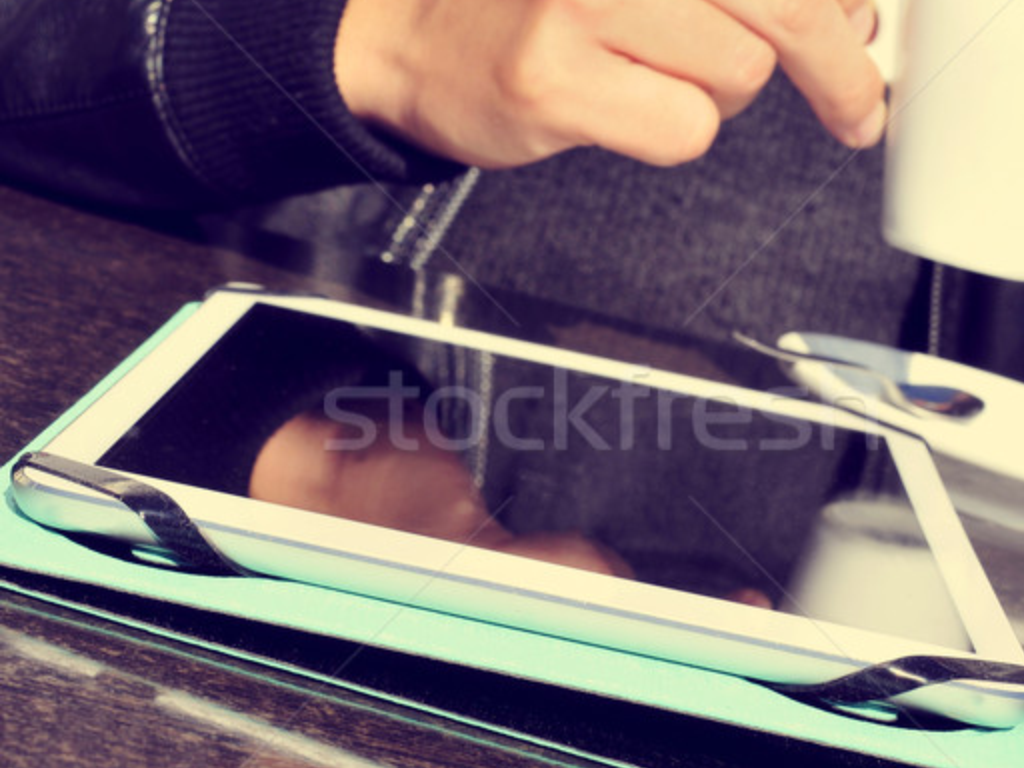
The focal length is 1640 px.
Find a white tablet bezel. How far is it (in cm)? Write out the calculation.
Pixel: (535, 579)
Opposite edges: (47, 443), (1023, 651)
Apparent size = √((1023 - 47)² + (651 - 443)²) = 998 px
Physical size ≈ 16.9 cm
Distance = focal length × physical size / apparent size = 1640 × 16.9 / 998 = 27.8 cm
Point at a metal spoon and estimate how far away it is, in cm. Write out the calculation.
Pixel: (889, 387)
Opposite edges: (735, 335), (977, 413)
Apparent size = √((977 - 735)² + (413 - 335)²) = 254 px
Physical size ≈ 6.4 cm
Distance = focal length × physical size / apparent size = 1640 × 6.4 / 254 = 41.3 cm
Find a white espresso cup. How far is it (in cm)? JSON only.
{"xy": [997, 109], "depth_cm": 38.3}
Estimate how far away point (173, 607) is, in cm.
27.9
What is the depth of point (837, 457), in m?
0.36
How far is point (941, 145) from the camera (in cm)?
39.5
